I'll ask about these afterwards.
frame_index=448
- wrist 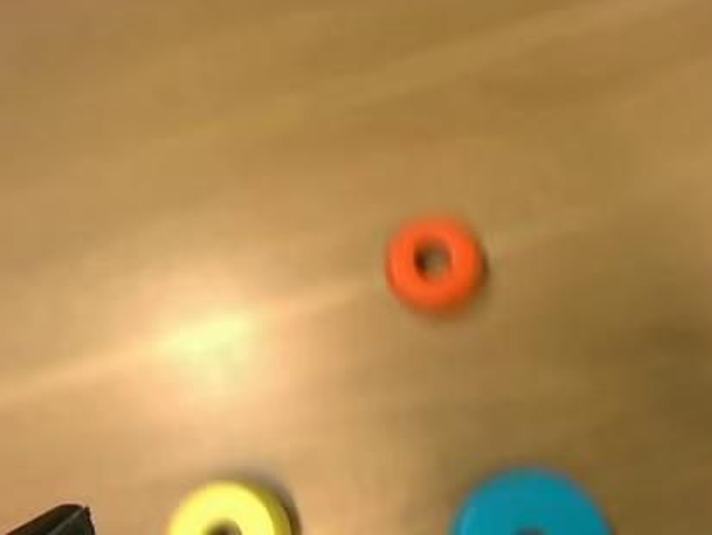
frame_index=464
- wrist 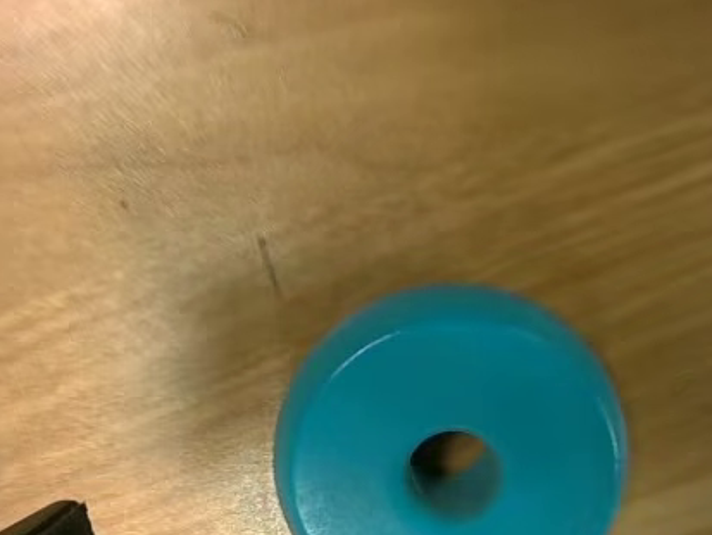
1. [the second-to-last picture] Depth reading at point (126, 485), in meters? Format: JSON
{"answer_m": 0.288}
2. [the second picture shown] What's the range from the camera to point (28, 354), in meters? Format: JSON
{"answer_m": 0.132}
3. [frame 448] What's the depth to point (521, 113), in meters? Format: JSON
{"answer_m": 0.331}
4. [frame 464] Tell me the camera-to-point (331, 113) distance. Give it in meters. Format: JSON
{"answer_m": 0.124}
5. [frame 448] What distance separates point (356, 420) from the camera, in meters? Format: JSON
{"answer_m": 0.285}
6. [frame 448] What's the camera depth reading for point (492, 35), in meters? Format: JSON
{"answer_m": 0.351}
